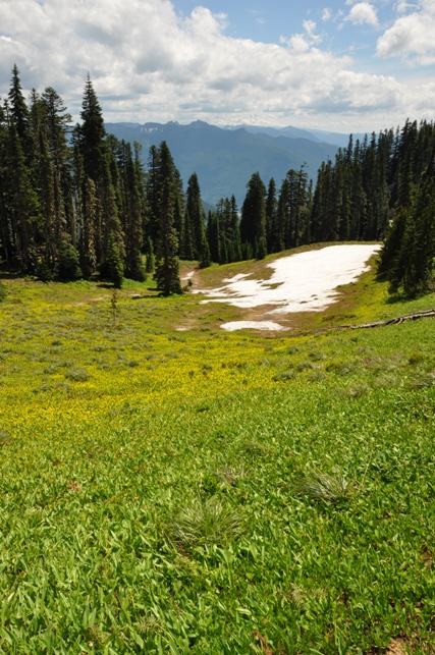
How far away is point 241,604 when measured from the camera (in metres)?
3.35

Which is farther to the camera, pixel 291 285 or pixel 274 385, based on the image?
pixel 291 285

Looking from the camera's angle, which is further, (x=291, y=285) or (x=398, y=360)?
(x=291, y=285)

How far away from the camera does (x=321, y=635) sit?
114 inches

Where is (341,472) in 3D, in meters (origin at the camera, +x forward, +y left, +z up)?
(5.42, -1.89, -2.20)

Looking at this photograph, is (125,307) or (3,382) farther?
(125,307)

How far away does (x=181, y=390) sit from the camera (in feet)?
49.2

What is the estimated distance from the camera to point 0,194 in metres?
55.7

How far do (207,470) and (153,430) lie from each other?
3.59m

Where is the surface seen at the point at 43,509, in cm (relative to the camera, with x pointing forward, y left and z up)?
(580, 283, -297)

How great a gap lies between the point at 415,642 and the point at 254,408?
7.49m

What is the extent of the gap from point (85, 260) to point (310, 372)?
52.4 m

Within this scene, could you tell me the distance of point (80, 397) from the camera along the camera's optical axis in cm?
1552

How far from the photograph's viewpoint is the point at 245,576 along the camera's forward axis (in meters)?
3.81

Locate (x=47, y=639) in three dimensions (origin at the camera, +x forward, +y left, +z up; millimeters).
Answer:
(3047, 1453, -2662)

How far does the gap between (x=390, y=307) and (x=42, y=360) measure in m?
31.1

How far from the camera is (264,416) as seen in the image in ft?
30.3

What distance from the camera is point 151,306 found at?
47000 mm

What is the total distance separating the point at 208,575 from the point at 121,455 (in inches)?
185

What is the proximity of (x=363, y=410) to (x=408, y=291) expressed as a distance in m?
34.1

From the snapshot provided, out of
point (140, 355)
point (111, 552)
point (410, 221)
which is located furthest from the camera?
point (410, 221)

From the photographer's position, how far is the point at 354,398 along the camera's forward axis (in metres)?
9.13

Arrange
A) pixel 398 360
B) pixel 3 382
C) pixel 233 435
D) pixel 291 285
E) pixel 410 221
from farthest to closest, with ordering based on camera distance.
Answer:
1. pixel 291 285
2. pixel 410 221
3. pixel 3 382
4. pixel 398 360
5. pixel 233 435
